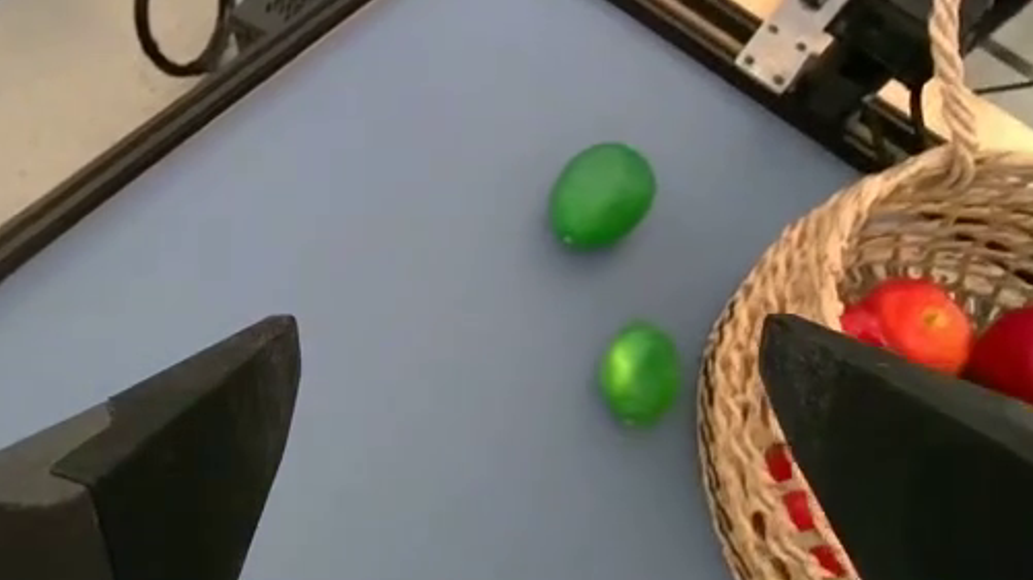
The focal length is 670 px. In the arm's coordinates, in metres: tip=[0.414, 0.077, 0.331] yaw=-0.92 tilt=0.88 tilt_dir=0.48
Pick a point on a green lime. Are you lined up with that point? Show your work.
Green lime: at (601, 199)
Spot straight below the gripper: (373, 535)
Gap right in the picture ≈ 0.139 m
Gap up in the picture ≈ 0.210 m
Picture right, in the arm's axes = (cos(yaw), sin(yaw)) = (cos(-0.92), sin(-0.92)) = (0.606, -0.796)
Picture up, in the arm's axes = (-sin(yaw), cos(yaw)) = (0.796, 0.606)
Move = gap right × picture right + gap up × picture up = 0.139 × (0.606, -0.796) + 0.210 × (0.796, 0.606) = (0.251, 0.017) m
Target = tip + move = (0.414, 0.077) + (0.251, 0.017) = (0.665, 0.094) m
Distance to move = √(0.251² + 0.017²) = 0.252 m
Lined up (within 0.02 m)? 0.252 ≥ 0.02, so no
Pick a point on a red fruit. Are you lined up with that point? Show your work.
Red fruit: at (922, 329)
Spot straight below the gripper: (373, 535)
Gap right in the picture ≈ 0.335 m
Gap up in the picture ≈ 0.117 m
Picture right, in the arm's axes = (cos(yaw), sin(yaw)) = (cos(-0.92), sin(-0.92)) = (0.606, -0.796)
Picture up, in the arm's axes = (-sin(yaw), cos(yaw)) = (0.796, 0.606)
Move = gap right × picture right + gap up × picture up = 0.335 × (0.606, -0.796) + 0.117 × (0.796, 0.606) = (0.296, -0.196) m
Target = tip + move = (0.414, 0.077) + (0.296, -0.196) = (0.710, -0.119) m
Distance to move = √(0.296² + (-0.196)²) = 0.355 m
Lined up (within 0.02 m)? 0.355 ≥ 0.02, so no
